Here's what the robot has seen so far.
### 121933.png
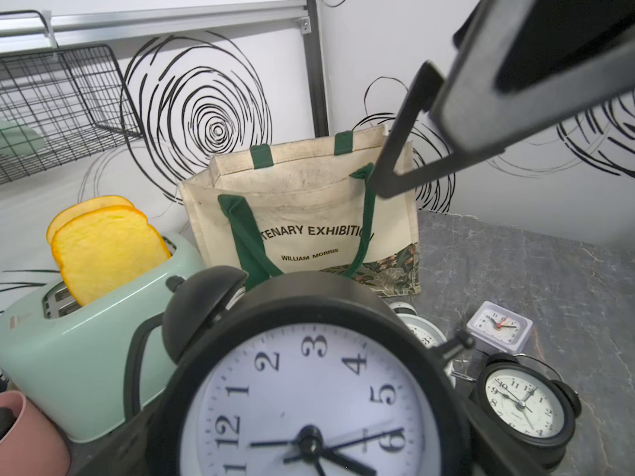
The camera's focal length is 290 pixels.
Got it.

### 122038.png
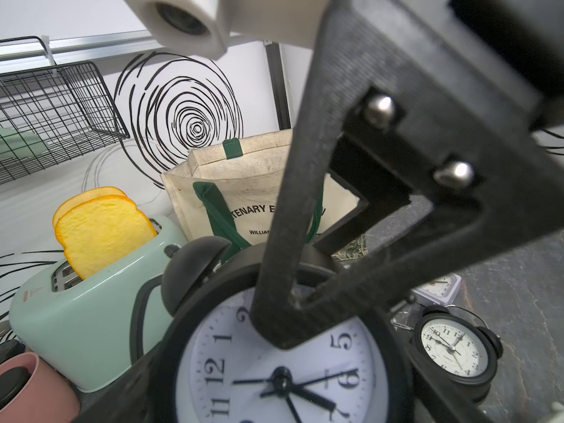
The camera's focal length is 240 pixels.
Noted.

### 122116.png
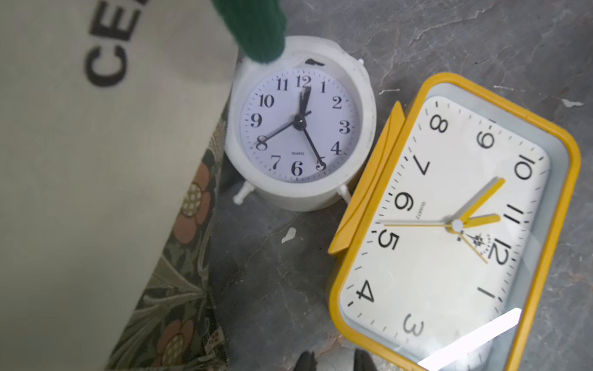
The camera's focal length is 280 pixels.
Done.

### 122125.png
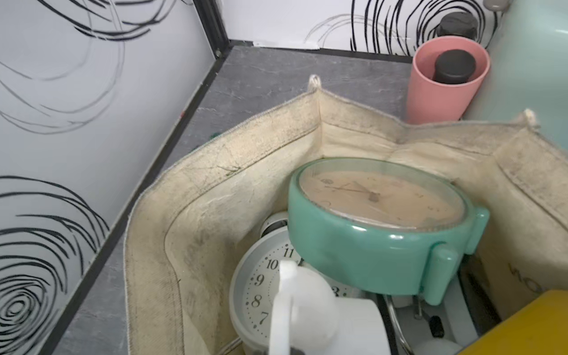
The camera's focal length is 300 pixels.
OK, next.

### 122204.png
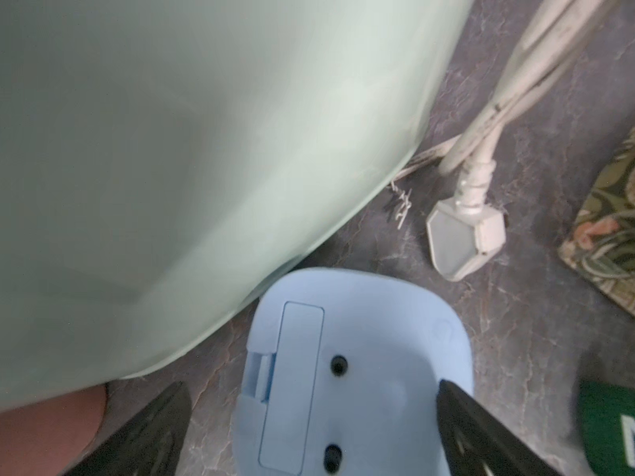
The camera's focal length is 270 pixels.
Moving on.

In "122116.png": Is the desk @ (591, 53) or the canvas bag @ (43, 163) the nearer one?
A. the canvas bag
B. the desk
A

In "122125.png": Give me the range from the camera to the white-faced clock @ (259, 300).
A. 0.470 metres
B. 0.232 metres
B

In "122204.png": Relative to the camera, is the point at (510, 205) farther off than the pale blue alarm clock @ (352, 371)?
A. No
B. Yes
B

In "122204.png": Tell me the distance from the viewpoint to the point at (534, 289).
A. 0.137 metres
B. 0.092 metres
A

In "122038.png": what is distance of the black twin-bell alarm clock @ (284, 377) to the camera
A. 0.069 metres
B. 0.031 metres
A

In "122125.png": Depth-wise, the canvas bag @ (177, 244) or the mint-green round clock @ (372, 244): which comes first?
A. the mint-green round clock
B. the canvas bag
A

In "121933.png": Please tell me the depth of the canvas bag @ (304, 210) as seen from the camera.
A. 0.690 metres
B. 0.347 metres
B

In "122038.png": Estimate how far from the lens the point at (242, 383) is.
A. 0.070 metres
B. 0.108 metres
A

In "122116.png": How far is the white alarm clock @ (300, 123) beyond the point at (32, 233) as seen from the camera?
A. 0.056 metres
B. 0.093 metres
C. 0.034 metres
B

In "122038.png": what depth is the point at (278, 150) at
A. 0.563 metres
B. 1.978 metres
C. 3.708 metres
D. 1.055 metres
A

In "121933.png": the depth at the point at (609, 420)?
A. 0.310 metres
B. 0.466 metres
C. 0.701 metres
A

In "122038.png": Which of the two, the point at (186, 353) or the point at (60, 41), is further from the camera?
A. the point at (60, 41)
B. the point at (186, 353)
A

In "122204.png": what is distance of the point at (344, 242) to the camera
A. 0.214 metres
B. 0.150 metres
B

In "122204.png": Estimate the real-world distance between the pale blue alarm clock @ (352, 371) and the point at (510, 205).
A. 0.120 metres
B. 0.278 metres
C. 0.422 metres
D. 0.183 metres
A

